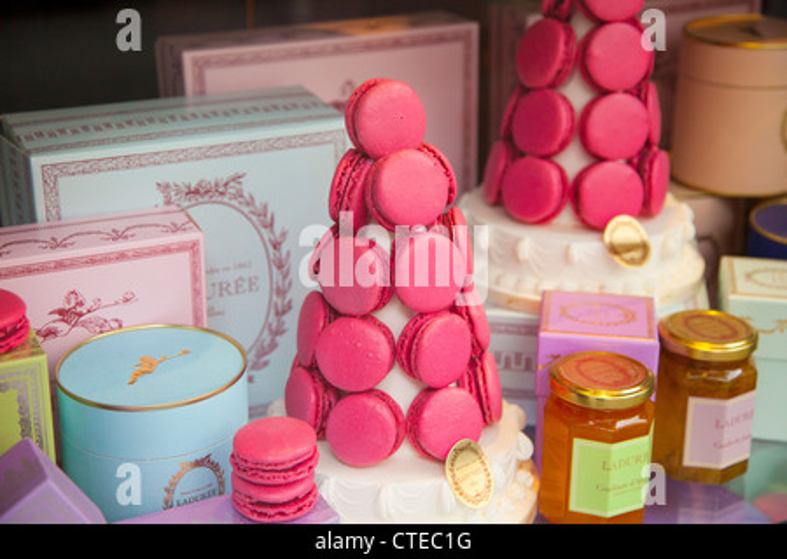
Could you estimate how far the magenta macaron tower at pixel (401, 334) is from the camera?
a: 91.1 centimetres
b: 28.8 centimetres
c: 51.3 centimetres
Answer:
a: 91.1 centimetres
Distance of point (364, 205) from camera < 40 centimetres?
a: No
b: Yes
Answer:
a: No
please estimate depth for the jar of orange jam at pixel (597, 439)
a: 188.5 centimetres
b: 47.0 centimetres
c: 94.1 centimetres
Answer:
c: 94.1 centimetres
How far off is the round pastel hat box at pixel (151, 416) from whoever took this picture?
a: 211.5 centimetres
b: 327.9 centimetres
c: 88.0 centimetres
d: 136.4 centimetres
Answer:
c: 88.0 centimetres
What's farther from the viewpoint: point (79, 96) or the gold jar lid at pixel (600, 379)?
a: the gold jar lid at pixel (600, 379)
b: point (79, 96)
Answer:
b: point (79, 96)
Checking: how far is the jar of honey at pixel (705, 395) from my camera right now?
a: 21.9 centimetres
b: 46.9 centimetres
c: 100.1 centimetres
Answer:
c: 100.1 centimetres
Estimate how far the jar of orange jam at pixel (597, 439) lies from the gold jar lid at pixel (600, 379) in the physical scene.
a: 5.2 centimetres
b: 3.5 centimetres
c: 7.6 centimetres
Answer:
b: 3.5 centimetres
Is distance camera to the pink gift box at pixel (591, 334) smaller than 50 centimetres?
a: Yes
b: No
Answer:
b: No
